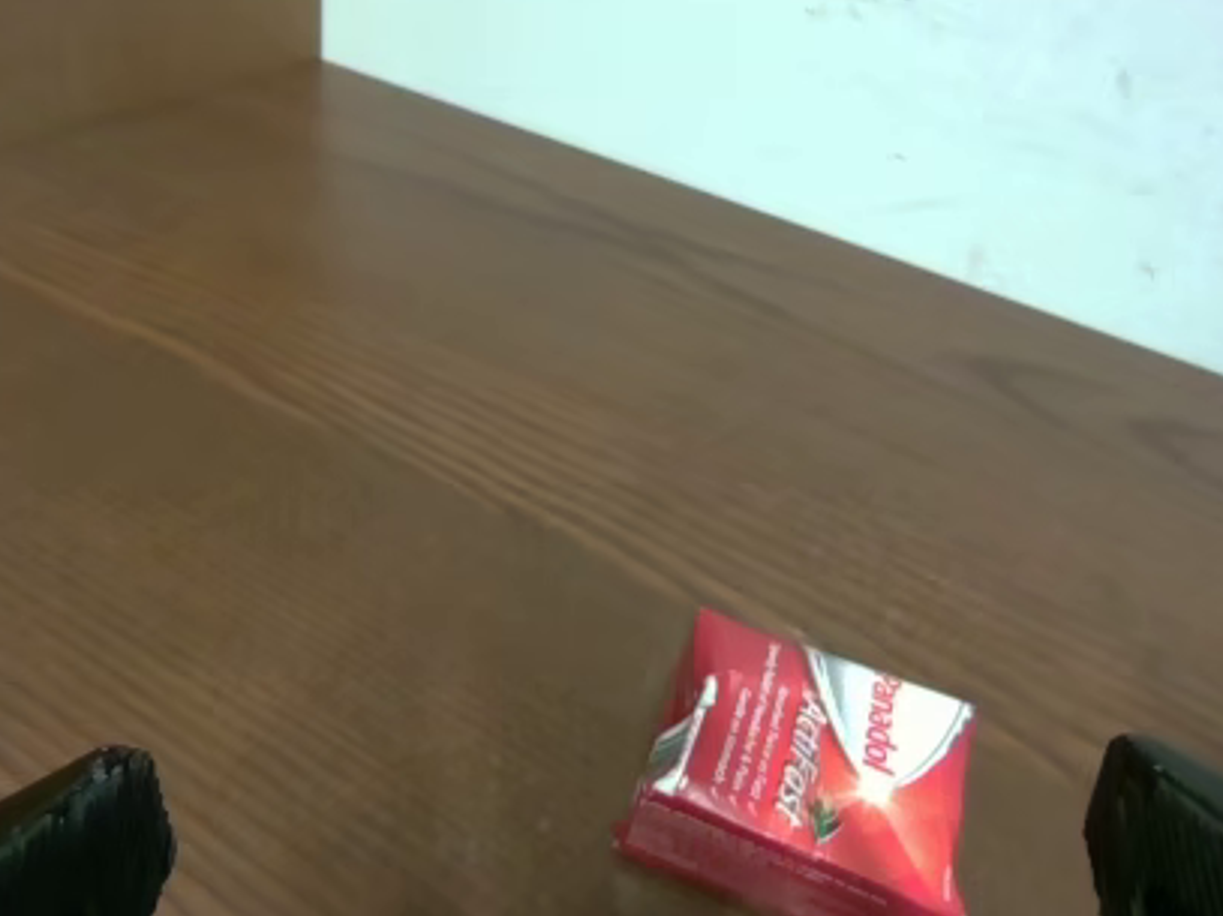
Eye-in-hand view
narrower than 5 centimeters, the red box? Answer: Nope
